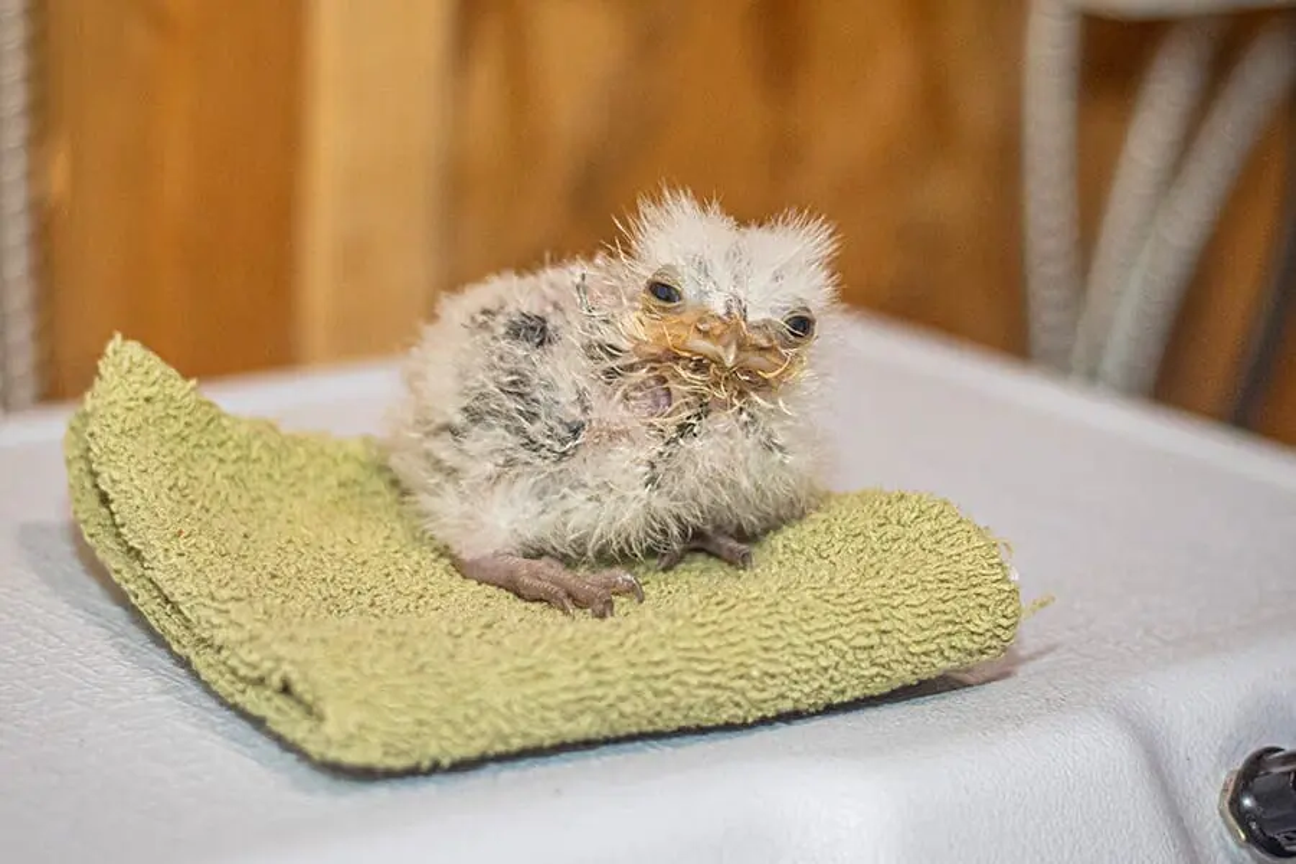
the green towel located at <462, 647> camera distance:
41.4 cm
